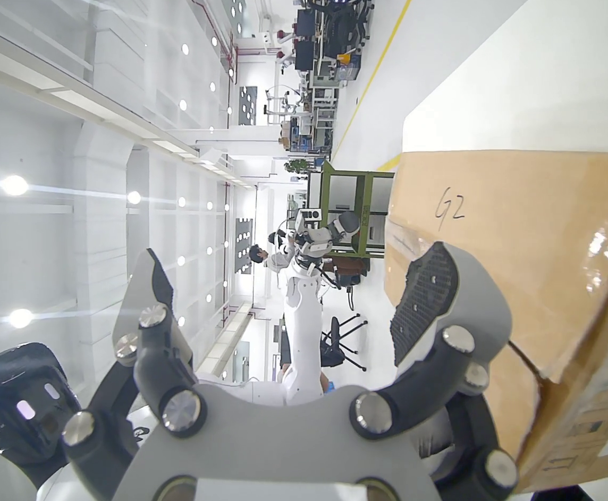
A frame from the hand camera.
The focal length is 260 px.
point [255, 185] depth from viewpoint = 23 feet
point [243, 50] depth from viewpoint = 20 feet
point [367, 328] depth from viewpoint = 10 feet
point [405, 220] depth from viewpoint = 1 foot
